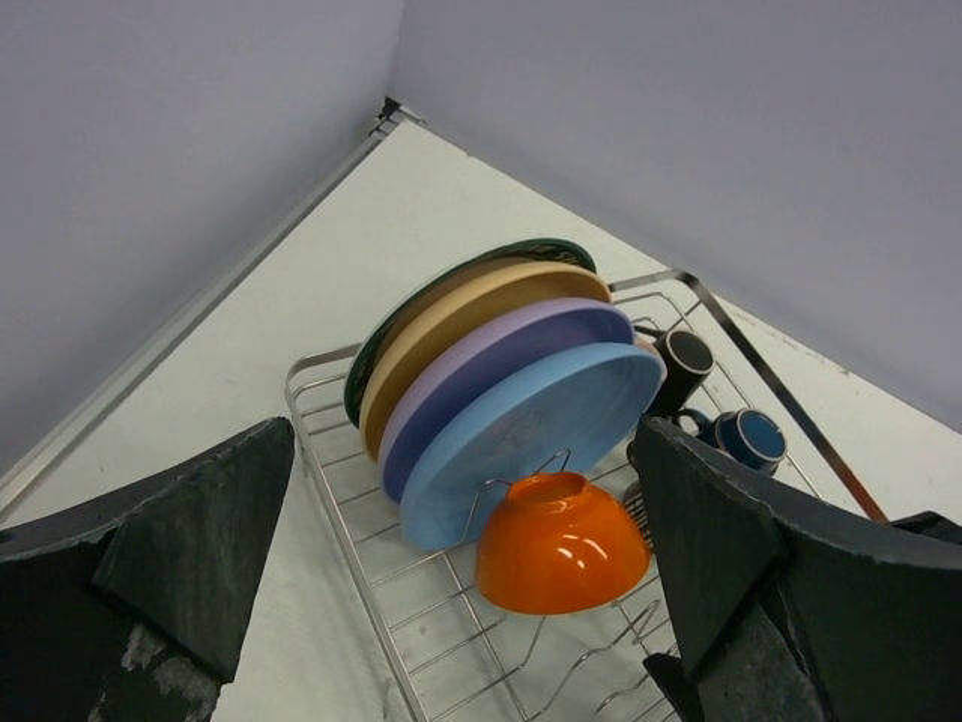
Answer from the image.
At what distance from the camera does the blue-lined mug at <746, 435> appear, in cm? around 47.1 centimeters
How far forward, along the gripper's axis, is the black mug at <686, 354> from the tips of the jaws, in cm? around 25.9 centimeters
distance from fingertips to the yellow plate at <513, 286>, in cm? around 19.2 centimeters
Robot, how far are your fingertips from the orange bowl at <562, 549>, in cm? around 22.4 centimeters
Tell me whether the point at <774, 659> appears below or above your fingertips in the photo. below
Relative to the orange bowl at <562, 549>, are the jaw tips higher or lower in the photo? higher
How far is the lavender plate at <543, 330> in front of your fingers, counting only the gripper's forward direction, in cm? around 15.1 centimeters
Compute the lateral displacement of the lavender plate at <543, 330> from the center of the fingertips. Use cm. right 3.9 centimeters
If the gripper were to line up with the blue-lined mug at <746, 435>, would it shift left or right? right
